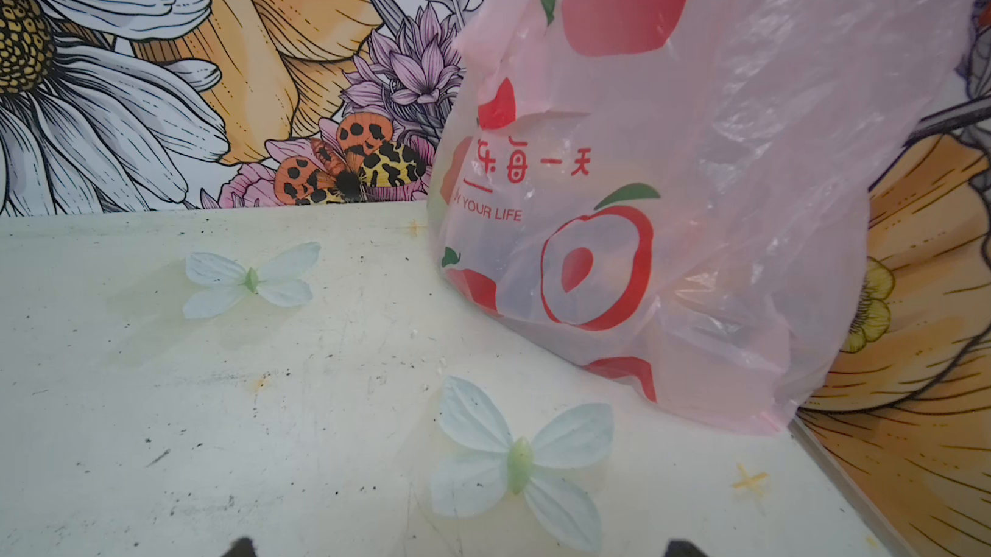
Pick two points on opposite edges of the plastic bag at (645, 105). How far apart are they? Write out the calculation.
Physical size ~ 18.0 cm
Edge pixels: (462, 32), (865, 194)
Size in the image = sqrt((865 - 462)**2 + (194 - 32)**2) = 434 px
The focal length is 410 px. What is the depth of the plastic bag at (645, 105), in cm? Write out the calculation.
Distance from the camera = focal length * physical size / size in the image = 410 * 18.0 / 434 = 17.0 cm
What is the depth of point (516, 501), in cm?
20.6
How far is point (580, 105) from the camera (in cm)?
19.1
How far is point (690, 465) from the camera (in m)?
0.225
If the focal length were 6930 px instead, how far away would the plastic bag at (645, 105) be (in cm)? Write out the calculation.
Distance from the camera = focal length * physical size / size in the image = 6930 * 18.0 / 434 = 287.4 cm
